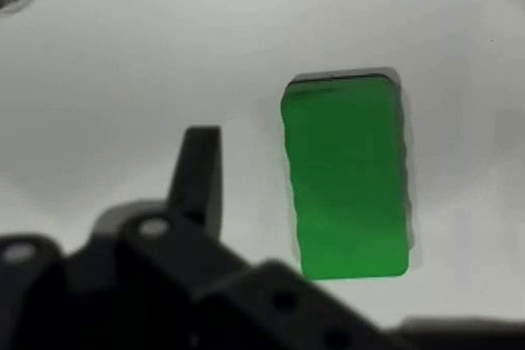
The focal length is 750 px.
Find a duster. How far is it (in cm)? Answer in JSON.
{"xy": [348, 177], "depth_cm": 37.1}
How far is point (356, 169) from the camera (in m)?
0.370
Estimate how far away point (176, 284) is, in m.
0.100
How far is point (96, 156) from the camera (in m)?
0.397
